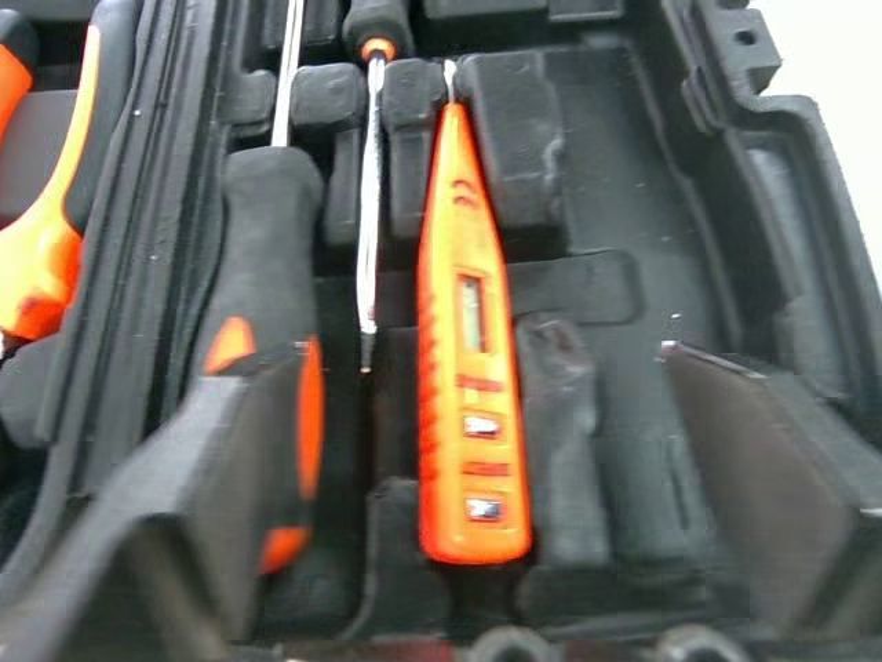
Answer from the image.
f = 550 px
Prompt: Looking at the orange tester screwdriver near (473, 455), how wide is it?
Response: 2 cm

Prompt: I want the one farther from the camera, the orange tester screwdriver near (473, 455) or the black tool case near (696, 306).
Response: the black tool case

